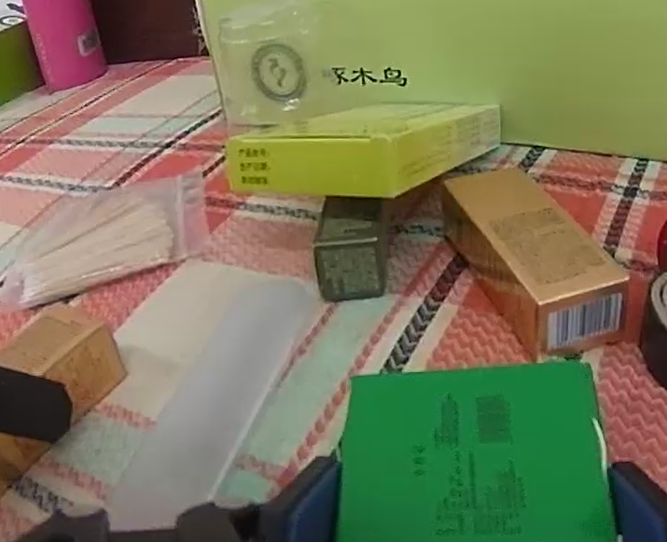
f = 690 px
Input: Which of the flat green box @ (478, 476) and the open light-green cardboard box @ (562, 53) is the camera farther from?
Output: open light-green cardboard box
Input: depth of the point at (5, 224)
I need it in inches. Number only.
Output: 14.3
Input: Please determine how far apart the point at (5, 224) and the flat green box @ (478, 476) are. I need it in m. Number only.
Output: 0.325
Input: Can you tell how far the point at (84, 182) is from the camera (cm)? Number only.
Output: 38.2
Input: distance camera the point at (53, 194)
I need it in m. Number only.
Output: 0.379
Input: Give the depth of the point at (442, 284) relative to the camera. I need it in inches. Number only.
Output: 9.4
